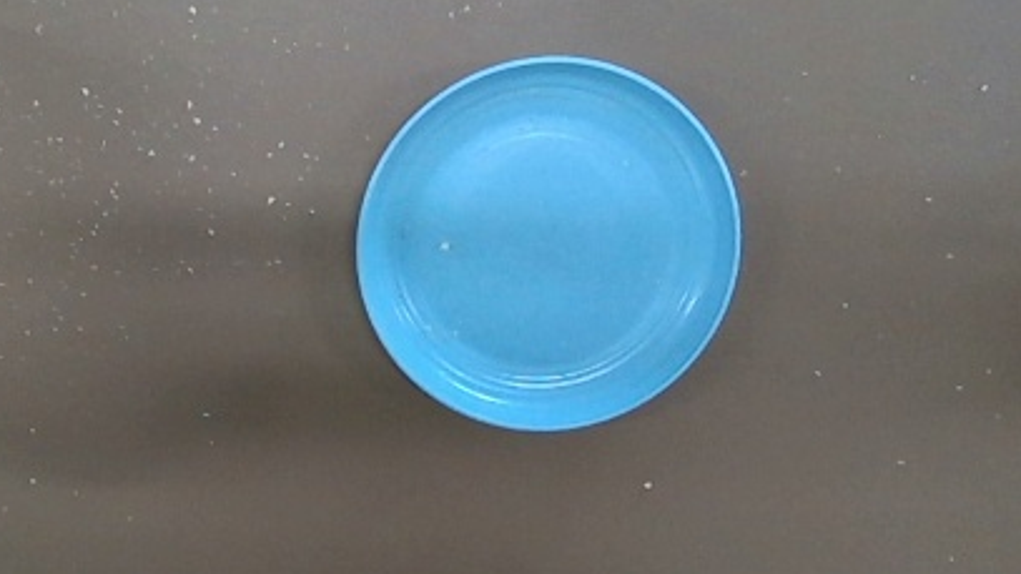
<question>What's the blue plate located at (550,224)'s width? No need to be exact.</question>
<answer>about 0.20 m</answer>
